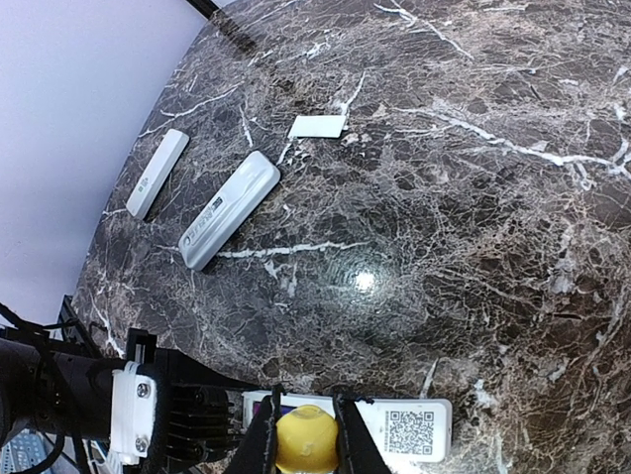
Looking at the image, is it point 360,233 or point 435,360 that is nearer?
point 435,360

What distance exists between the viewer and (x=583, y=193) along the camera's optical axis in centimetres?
16.9

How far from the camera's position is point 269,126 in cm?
35.3

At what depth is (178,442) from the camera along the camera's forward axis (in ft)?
0.38

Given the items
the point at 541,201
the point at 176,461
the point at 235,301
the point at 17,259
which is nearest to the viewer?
the point at 176,461

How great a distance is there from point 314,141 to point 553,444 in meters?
0.30

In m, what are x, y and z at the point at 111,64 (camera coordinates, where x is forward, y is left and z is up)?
(0.536, 0.408, 0.347)

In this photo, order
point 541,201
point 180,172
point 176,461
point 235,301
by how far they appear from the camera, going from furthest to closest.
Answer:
1. point 180,172
2. point 235,301
3. point 541,201
4. point 176,461

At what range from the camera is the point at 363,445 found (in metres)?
0.07

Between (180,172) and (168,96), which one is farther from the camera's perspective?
(168,96)

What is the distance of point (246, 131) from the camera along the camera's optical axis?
0.37m

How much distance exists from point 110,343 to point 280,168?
337 mm

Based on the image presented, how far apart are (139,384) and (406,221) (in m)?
0.19

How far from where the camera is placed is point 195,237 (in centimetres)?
31.9

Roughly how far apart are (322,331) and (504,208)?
0.497 feet

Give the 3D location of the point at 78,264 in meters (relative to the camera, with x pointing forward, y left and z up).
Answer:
(0.551, 0.462, -0.053)

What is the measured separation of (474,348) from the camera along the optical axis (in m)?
0.18

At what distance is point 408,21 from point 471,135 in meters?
0.17

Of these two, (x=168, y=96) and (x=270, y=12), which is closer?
(x=270, y=12)

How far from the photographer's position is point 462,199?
0.21 m

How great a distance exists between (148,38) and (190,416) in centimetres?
75.0

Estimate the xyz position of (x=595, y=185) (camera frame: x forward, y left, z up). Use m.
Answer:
(0.165, -0.180, 0.033)

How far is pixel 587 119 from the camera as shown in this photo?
0.18 meters
